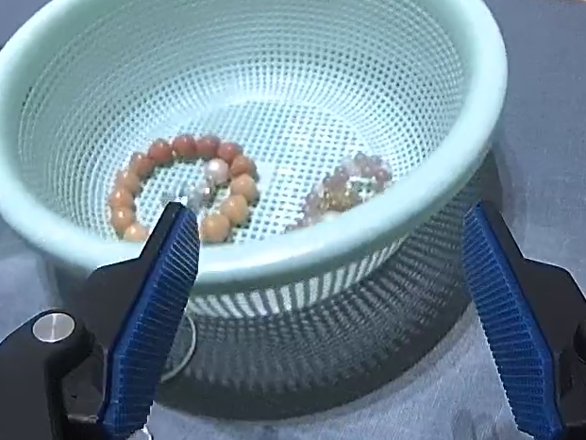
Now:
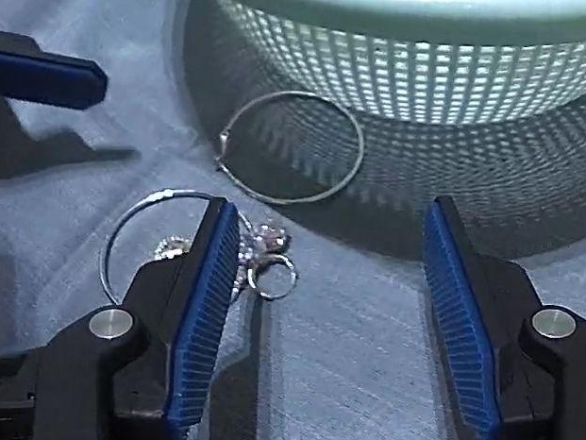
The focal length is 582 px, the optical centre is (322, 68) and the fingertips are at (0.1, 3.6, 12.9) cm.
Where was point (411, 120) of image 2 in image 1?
[223, 318]
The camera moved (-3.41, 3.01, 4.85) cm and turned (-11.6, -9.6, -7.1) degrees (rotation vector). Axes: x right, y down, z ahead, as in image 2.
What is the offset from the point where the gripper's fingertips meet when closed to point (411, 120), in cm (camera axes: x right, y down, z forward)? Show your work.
Same point in image 1: (223, 318)
Lens distortion: too large to triangulate
Depth by eye ≈ 15.7 cm
Right of the camera = (x - centre x) × depth / focal length = (411 - 322) × 15.7 / 582 = 2.4 cm
Down from the camera = (y - centre y) × depth / focal length = (120 - 68) × 15.7 / 582 = 1.4 cm
Offset = (right, down, depth) - fingertips = (2.4, 1.4, 15.7) - (0.1, 3.6, 12.9) = (2.3, -2.2, 2.8) cm
Between the fingers? no
